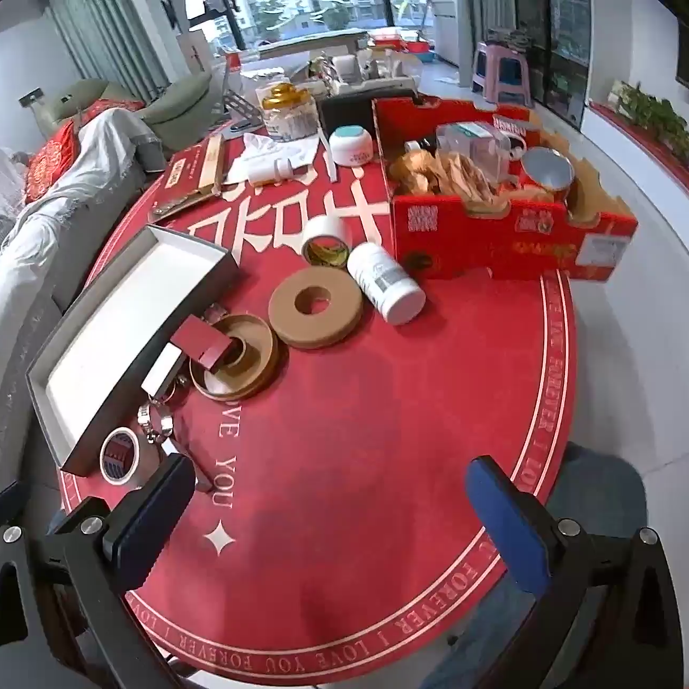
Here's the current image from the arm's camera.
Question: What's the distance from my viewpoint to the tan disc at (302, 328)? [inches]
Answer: Relative to the camera, the tan disc at (302, 328) sits at a depth of 10.6in.

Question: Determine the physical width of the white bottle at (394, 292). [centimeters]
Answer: The real-world width of the white bottle at (394, 292) is close to 3.7cm.

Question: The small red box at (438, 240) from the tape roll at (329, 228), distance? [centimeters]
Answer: Taking depth into account, the small red box at (438, 240) and the tape roll at (329, 228) are 9.7cm apart.

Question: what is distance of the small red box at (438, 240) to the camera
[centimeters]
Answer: Measured from the camera, the small red box at (438, 240) is 24.3cm away.

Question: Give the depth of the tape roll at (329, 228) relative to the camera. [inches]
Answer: The estimated depth of the tape roll at (329, 228) from the camera is 11.0in.

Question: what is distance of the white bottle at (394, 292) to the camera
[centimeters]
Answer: Along the camera's viewing axis, the white bottle at (394, 292) is 24.2cm out.

